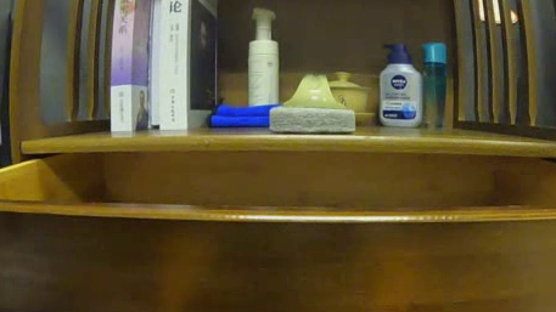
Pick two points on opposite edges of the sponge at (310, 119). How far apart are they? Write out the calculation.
Real span ≈ 7.0 cm
Edge pixels: (269, 119), (354, 119)
Span in pixels = 354 − 269 = 85 px
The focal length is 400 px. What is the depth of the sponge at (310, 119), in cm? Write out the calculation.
Distance = focal length × real span ÷ span in pixels = 400 × 7.0 ÷ 85 = 32.9 cm
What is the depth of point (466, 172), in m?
0.408
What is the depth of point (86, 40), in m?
0.441
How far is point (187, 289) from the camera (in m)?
0.145
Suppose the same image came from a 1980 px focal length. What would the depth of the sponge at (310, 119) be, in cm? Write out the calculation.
Distance = focal length × real span ÷ span in pixels = 1980 × 7.0 ÷ 85 = 163.1 cm
